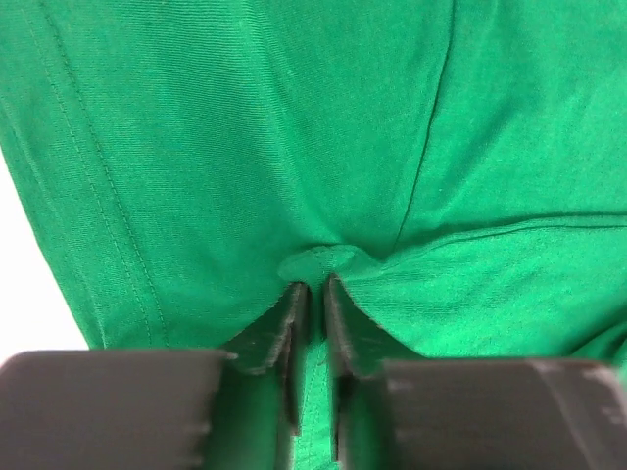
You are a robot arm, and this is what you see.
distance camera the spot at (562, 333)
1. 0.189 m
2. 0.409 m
1
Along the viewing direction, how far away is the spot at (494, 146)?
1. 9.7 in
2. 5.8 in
2
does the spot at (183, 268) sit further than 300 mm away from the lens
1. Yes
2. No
2
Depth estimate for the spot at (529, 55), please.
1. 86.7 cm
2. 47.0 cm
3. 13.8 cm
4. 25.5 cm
3
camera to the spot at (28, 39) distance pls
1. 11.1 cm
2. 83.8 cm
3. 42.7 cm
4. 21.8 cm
1
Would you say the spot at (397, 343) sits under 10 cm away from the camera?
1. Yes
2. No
1
